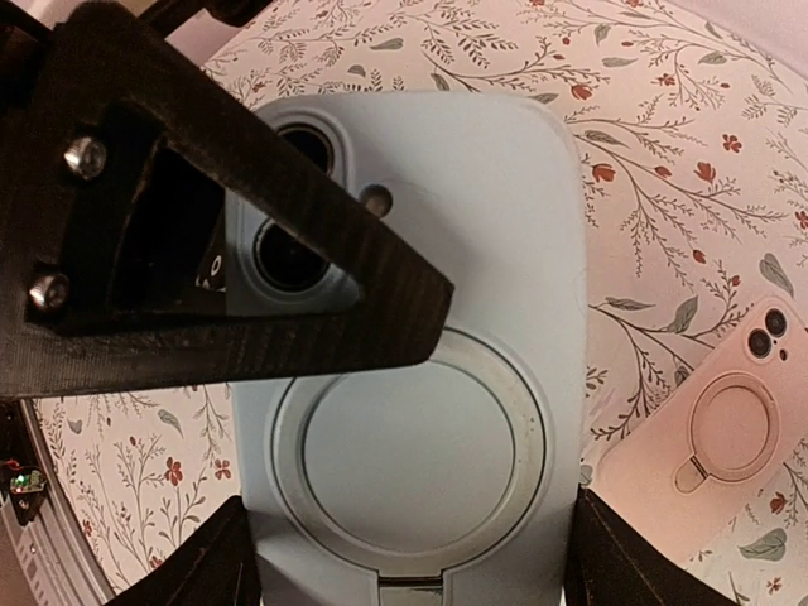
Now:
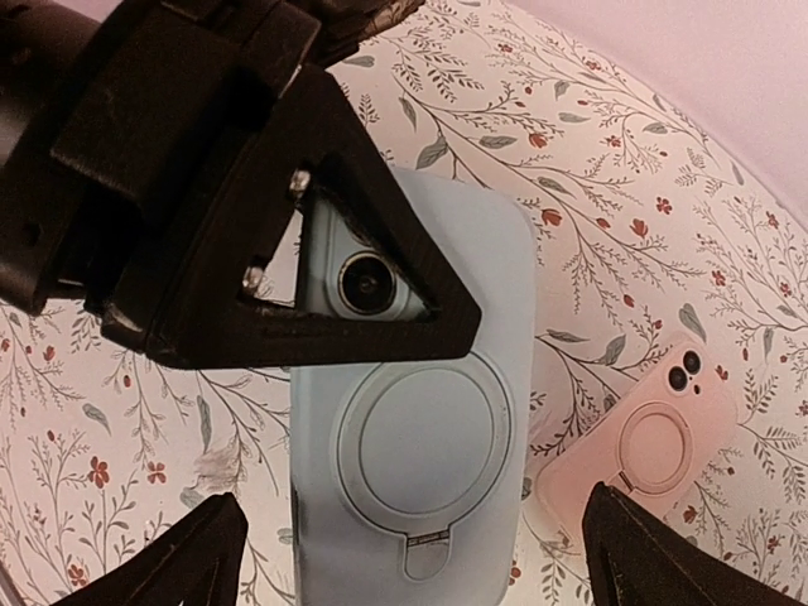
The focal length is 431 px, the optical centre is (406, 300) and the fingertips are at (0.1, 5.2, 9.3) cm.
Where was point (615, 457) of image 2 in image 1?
[686, 440]
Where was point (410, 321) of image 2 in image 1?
[328, 310]
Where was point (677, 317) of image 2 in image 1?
[757, 270]
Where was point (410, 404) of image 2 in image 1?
[372, 410]
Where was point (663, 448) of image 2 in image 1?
[743, 427]
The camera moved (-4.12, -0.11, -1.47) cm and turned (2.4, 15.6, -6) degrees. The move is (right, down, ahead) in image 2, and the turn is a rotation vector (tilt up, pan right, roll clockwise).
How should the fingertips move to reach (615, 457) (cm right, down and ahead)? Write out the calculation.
In image 1: (686, 440)
Lens distortion: too large to triangulate
Depth ~ 21.9 cm
Right of the camera ~ 12.2 cm
Down from the camera ~ 9.1 cm
Offset = (right, down, depth) - fingertips = (12.2, 9.1, 21.9) - (0.1, 5.2, 9.3) = (12.1, 3.9, 12.6) cm
Would closing now pinch that exact spot? no
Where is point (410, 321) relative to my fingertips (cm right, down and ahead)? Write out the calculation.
In image 1: (328, 310)
Lens distortion: small
Corrected for the turn = (328, 310) rotated by (-2.4, -15.6, 6) degrees = (195, 314)
Parallax in x = 195 - 410 = -215 px
Pixels from centre = 195 - 406 = -211 px
Depth = (focal length * move right - pixels from centre * move ahead) / parallax = (431 * (-4.12) - (-211) * (-1.47)) / (-215) = (-1775.72 - 310.17) / (-215) = -2085.89 / (-215) = 9.7 cm
Right of the camera = (x - centre x) * depth / focal length = (410 - 406) * 9.7 / 431 = 0.1 cm
Down from the camera = (y - centre y) * depth / focal length = (321 - 300) * 9.7 / 431 = 0.5 cm
Offset = (right, down, depth) - fingertips = (0.1, 0.5, 9.7) - (0.1, 5.2, 9.3) = (0.0, -4.7, 0.4) cm
Would closing now pinch that exact spot? no
